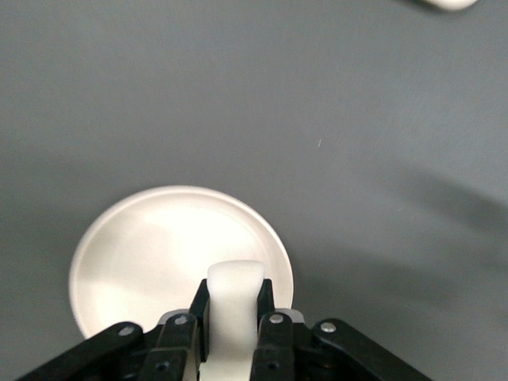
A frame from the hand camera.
Question: in my own camera frame should I move up or down so I'm pointing straight at the bun at (233,305)
[A] down
[B] up
Answer: [B]

Question: Is the plate at (151,246) inside 3 in of the manipulator's finger tips?
[A] No
[B] Yes
Answer: [A]

Question: Let me know the depth of the bun at (233,305).
[A] 5.4 in
[B] 9.0 in
[C] 15.2 in
Answer: [A]

